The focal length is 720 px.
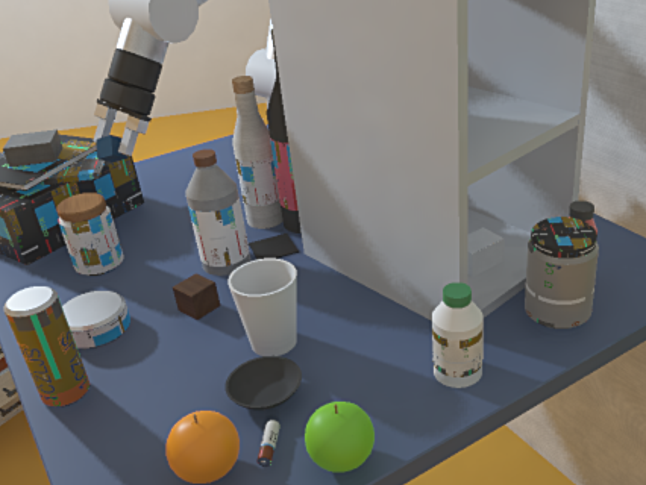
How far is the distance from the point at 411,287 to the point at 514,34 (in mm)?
349

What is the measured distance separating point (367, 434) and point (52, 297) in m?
0.364

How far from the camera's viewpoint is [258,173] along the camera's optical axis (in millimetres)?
1099

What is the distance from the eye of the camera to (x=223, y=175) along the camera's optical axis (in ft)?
3.265

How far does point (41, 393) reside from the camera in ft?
2.715

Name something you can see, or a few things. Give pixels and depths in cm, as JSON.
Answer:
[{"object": "block", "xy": [196, 296], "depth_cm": 93.8}, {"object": "jar", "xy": [90, 234], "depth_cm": 103.8}, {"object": "bottle", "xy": [216, 217], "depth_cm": 99.4}, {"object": "box", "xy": [32, 147], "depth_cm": 115.6}]

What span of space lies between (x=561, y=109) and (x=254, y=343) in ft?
1.580

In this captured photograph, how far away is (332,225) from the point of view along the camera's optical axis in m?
0.979

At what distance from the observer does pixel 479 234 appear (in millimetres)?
963

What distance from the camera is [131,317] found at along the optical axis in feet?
3.200

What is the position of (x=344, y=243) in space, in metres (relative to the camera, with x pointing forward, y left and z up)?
(0.974, -0.030, -0.001)

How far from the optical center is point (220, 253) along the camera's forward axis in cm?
102.2

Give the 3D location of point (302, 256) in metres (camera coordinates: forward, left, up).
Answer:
(1.061, 0.029, -0.021)

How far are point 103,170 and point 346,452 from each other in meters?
0.707

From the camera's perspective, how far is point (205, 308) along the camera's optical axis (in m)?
0.955
